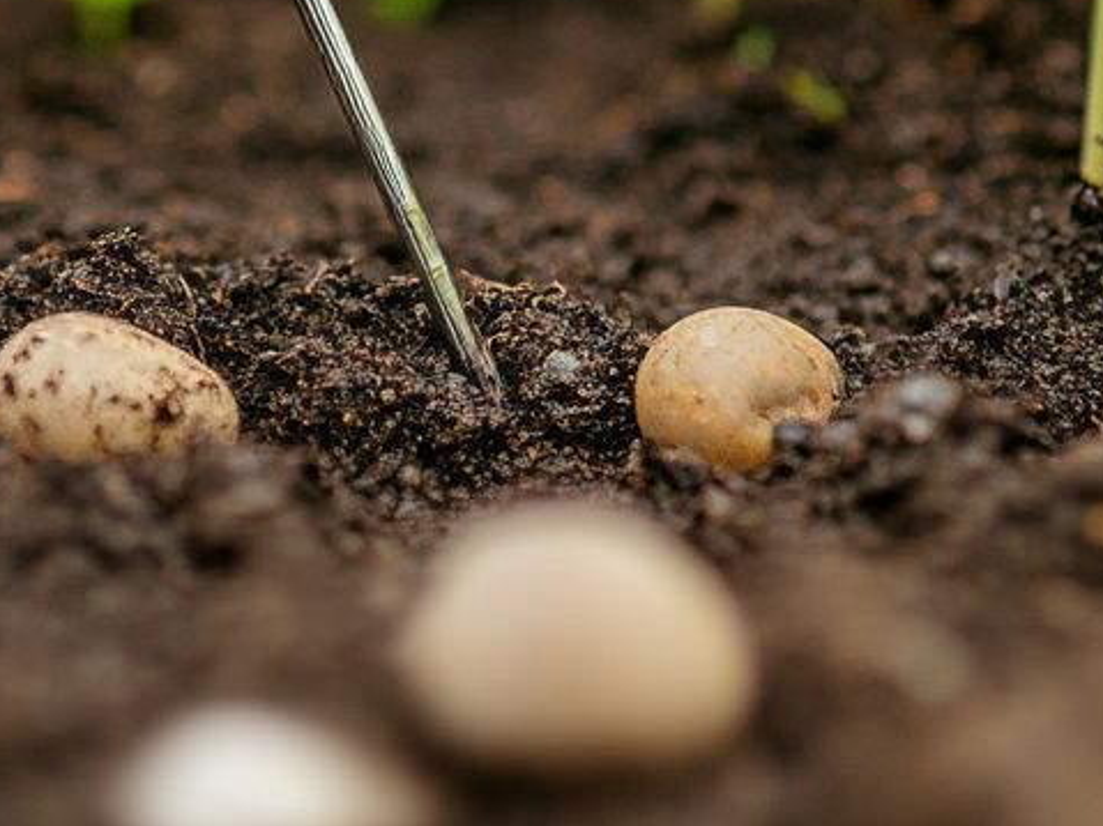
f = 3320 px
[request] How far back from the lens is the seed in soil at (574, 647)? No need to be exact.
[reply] ~190 millimetres
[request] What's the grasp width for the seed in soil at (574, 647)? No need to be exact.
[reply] ~20 millimetres
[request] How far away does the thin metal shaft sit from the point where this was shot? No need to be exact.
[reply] ~267 millimetres
